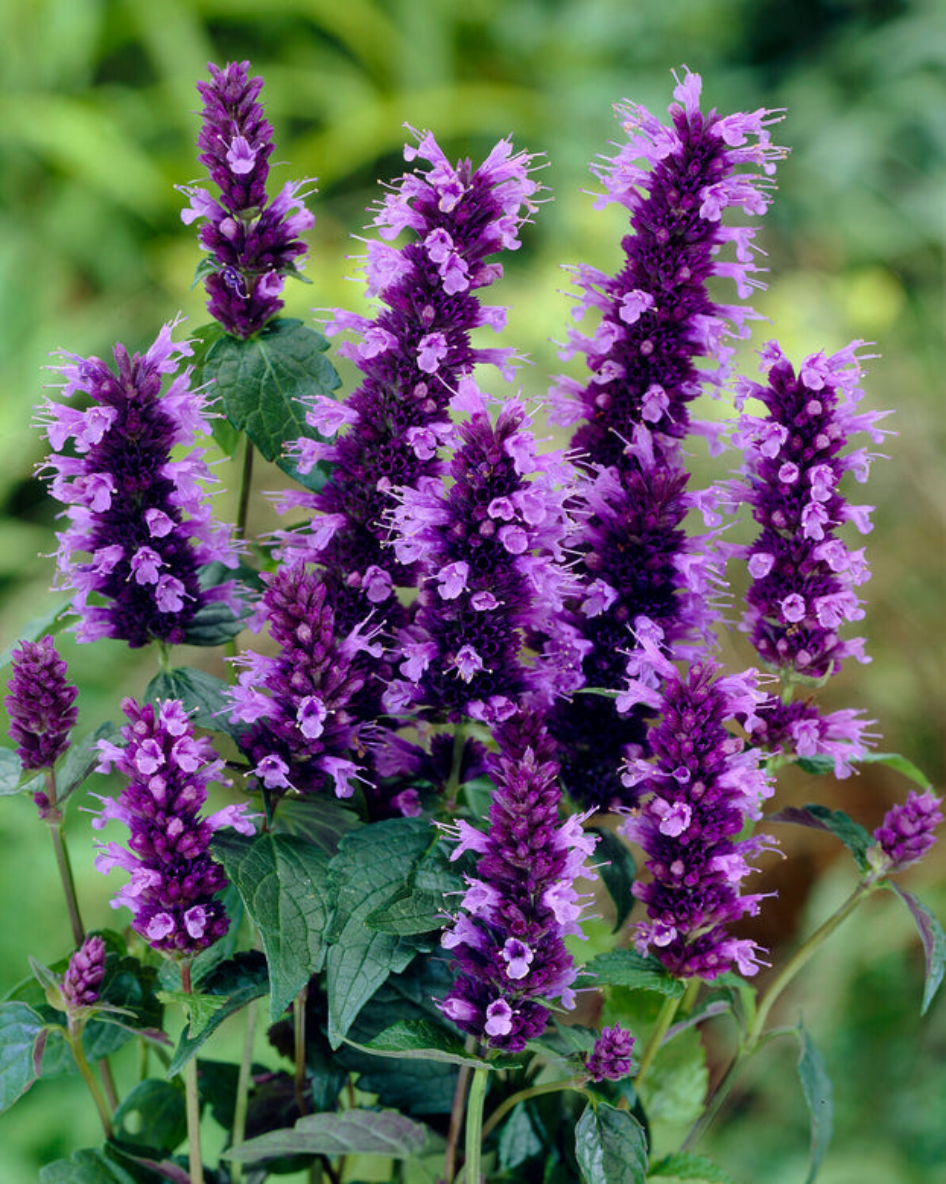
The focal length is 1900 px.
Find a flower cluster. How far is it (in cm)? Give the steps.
Location: (650, 401)
Opposite edges: (595, 802), (698, 78)
Span in the image = √((698 - 595)² + (802 - 78)²) = 731 px
True span ≈ 14.0 cm
Depth = focal length · true span / span in the image = 1900 · 14.0 / 731 = 36.4 cm
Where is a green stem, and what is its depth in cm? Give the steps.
Location: (770, 1003)
Opposite edges: (682, 1149), (870, 875)
Span in the image = √((870 - 682)² + (1149 - 875)²) = 332 px
True span ≈ 6.4 cm
Depth = focal length · true span / span in the image = 1900 · 6.4 / 332 = 36.6 cm
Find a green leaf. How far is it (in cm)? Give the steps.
Location: (359, 898)
Opposite edges: (335, 1047), (393, 819)
Span in the image = √((393 - 335)² + (1047 - 819)²) = 235 px
True span ≈ 4.1 cm
Depth = focal length · true span / span in the image = 1900 · 4.1 / 235 = 33.1 cm
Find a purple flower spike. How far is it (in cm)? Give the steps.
Location: (409, 361)
Opposite edges: (346, 626), (501, 142)
Span in the image = √((501 - 346)² + (626 - 142)²) = 508 px
True span ≈ 9.4 cm
Depth = focal length · true span / span in the image = 1900 · 9.4 / 508 = 35.2 cm
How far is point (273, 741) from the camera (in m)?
0.342
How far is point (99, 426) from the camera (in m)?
0.343
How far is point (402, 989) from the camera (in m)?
0.364
